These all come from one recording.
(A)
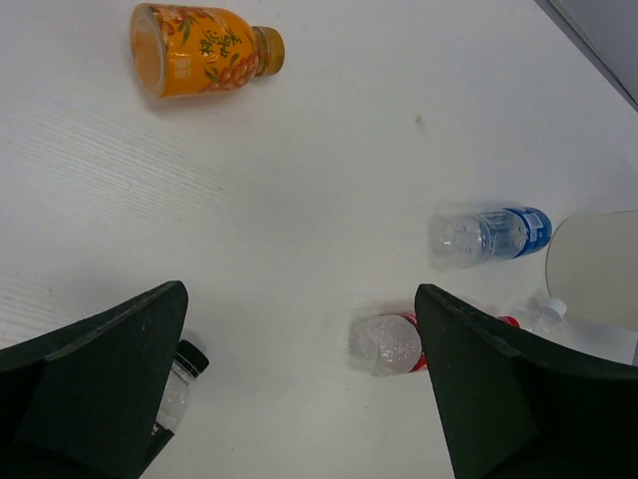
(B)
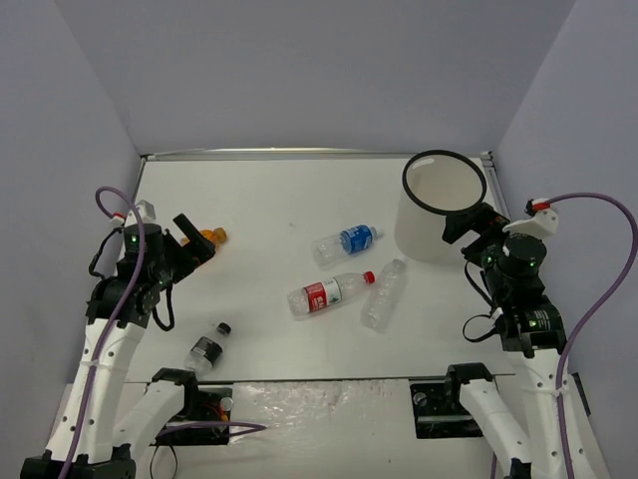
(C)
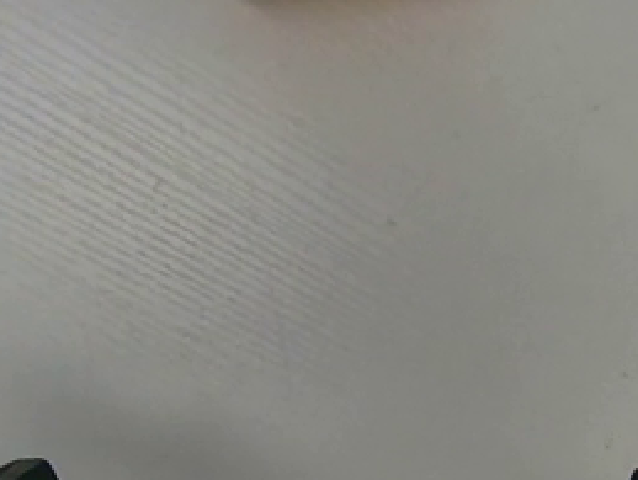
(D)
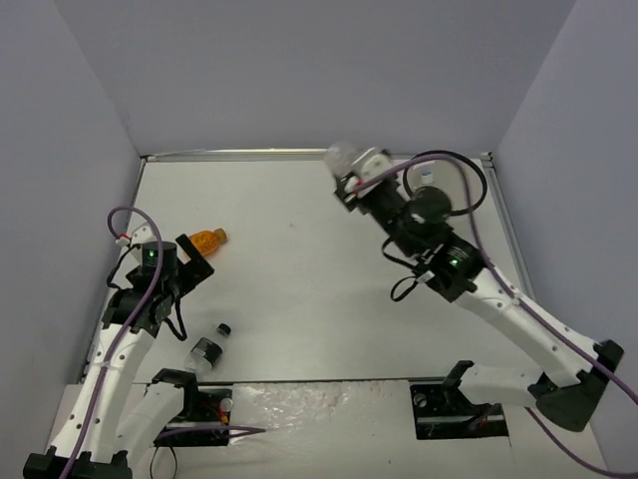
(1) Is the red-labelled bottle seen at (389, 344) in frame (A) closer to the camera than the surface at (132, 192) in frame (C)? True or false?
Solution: false
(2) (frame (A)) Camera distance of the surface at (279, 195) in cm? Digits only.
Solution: 37.7
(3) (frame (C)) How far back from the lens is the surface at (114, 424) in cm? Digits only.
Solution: 28.9
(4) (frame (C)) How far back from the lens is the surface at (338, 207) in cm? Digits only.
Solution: 31.0
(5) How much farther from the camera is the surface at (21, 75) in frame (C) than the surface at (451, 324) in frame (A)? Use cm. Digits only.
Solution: 17.9
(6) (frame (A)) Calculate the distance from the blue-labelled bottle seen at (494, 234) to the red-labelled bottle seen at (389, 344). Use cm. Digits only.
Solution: 18.7
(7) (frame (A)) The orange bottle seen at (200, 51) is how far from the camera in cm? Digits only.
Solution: 27.6
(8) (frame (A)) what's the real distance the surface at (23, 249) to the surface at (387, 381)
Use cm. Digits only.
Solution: 37.4
